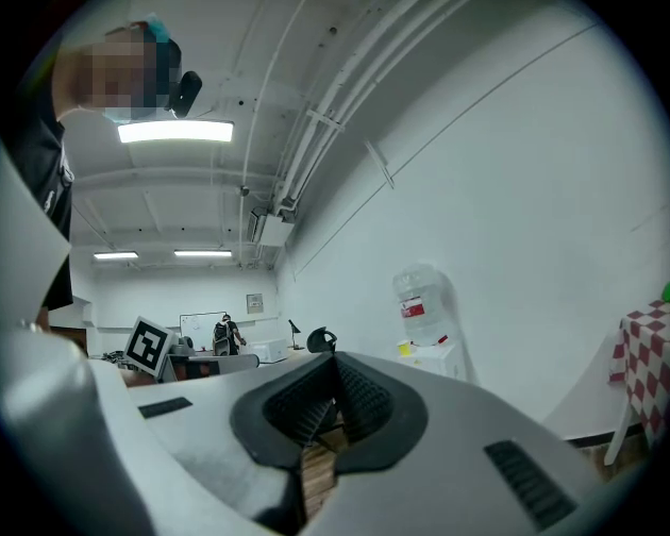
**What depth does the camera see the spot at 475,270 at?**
The camera is separated from the spot at 475,270 by 73 cm.

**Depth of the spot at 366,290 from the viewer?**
Along the camera's viewing axis, the spot at 366,290 is 151 cm out.

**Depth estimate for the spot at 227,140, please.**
The camera sees the spot at 227,140 at a depth of 116 cm.

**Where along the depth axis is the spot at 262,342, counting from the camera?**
From the viewpoint of this photo, the spot at 262,342 is 166 cm away.

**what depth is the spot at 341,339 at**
Looking through the camera, the spot at 341,339 is about 185 cm away.

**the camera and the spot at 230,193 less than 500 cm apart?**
yes

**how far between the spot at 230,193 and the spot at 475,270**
The actual distance between the spot at 230,193 and the spot at 475,270 is close to 336 cm.

